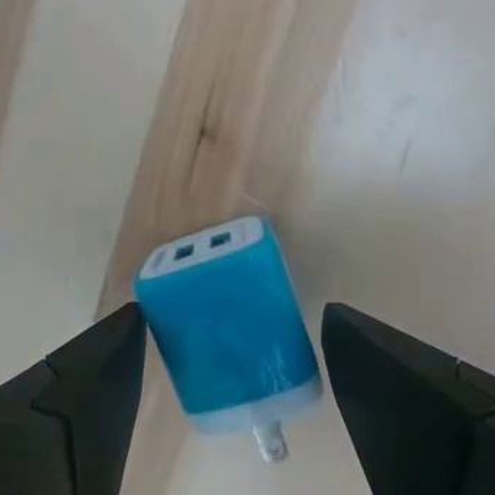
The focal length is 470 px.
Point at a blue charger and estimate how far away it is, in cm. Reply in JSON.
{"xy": [213, 287], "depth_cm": 9.6}
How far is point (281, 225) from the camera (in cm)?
12.3
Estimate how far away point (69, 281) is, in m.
0.130
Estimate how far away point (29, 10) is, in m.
0.113
